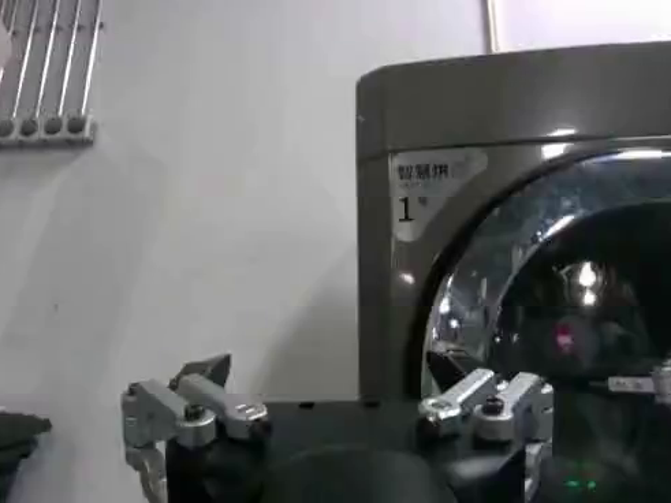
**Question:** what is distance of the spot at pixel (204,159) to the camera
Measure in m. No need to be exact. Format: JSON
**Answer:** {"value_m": 1.6}

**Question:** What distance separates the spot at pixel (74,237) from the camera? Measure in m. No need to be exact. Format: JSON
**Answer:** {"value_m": 1.6}

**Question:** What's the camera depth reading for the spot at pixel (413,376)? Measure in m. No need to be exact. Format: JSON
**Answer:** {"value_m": 0.6}

